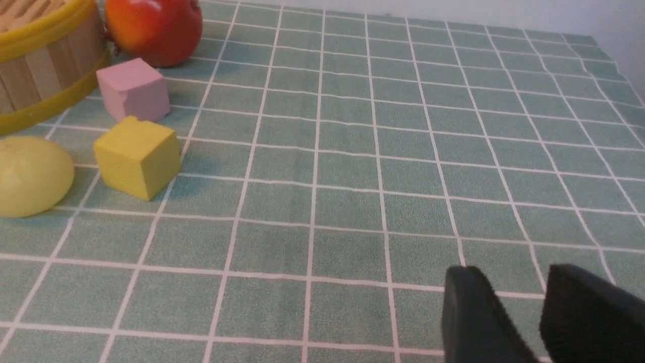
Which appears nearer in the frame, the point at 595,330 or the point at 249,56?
the point at 595,330

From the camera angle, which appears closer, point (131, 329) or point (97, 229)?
point (131, 329)

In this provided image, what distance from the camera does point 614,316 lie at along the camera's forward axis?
9.1 centimetres

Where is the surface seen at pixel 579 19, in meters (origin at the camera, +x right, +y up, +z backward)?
(0.296, 0.204, -0.549)

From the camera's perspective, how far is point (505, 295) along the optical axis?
0.271m

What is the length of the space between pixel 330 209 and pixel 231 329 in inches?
4.11

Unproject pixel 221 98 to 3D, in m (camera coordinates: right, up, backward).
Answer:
(-0.094, 0.078, -0.389)

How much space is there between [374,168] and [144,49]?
21.4 centimetres

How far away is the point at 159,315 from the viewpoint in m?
0.240

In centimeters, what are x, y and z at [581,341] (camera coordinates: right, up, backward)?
(5.4, -3.3, -10.0)

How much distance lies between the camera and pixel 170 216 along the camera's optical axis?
289 mm

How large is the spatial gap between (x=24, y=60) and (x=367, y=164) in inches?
9.75

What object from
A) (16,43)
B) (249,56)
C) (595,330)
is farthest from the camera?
(249,56)

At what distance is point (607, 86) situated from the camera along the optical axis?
469 mm

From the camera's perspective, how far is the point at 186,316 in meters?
0.241

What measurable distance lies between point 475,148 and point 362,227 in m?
0.135

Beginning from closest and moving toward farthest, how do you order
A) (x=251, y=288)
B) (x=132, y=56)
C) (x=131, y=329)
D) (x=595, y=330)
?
(x=595, y=330) → (x=131, y=329) → (x=251, y=288) → (x=132, y=56)

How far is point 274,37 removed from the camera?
47.6 cm

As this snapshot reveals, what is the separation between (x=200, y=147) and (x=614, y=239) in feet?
0.981

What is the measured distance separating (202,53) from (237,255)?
0.246 m

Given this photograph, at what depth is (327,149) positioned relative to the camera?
1.157ft

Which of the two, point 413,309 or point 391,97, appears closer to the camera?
point 413,309

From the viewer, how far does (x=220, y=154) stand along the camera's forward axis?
0.337 m
